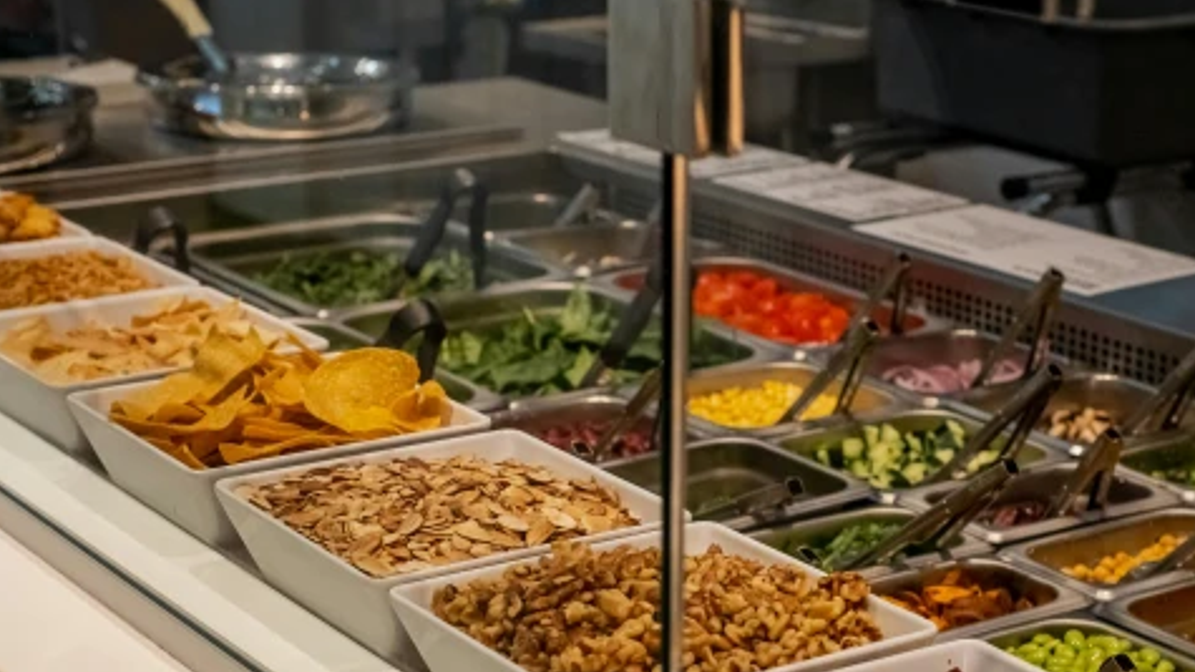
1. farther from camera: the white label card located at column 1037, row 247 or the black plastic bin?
the black plastic bin
